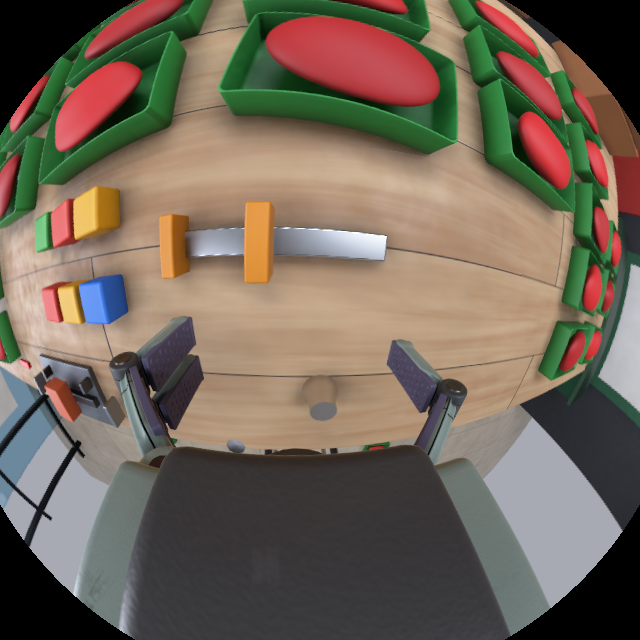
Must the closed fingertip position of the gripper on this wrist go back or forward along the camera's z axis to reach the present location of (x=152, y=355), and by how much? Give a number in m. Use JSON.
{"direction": "back", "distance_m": 0.055}

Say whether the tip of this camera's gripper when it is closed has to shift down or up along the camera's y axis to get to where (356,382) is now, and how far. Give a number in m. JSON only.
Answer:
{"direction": "down", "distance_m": 0.058}

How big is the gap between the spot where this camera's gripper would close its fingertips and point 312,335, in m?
0.106

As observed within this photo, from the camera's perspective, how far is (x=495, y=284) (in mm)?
239

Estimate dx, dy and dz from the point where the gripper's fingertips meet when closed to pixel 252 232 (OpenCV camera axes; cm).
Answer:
(-3.0, -7.8, 0.7)

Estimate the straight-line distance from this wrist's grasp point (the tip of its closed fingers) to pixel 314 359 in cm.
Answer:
12.0

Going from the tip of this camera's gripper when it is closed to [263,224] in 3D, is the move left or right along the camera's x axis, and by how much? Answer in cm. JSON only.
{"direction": "left", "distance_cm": 2.2}

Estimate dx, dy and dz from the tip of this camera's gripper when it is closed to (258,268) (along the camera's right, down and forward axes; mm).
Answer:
(-27, -55, 17)

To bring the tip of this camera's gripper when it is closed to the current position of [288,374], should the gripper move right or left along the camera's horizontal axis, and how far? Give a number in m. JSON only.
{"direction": "left", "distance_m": 0.021}

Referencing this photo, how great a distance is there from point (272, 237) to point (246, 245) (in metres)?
0.026

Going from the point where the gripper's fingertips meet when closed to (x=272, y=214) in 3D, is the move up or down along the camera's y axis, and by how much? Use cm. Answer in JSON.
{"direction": "up", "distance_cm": 9.5}

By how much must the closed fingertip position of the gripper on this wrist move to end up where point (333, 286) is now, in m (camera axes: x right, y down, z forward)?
(0.029, -0.053, 0.088)

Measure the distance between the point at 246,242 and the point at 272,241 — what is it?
0.085 ft

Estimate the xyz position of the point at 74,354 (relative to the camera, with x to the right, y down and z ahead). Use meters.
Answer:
(-0.414, 0.058, 0.206)

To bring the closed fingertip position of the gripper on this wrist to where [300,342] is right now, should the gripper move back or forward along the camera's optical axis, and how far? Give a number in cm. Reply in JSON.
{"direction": "forward", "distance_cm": 10.7}

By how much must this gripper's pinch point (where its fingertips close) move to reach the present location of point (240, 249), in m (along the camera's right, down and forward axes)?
(-0.053, -0.081, 0.048)

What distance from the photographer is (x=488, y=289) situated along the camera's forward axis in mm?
240

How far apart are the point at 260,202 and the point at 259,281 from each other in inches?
2.17

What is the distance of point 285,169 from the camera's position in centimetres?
17.1

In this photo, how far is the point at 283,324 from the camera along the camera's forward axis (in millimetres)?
228
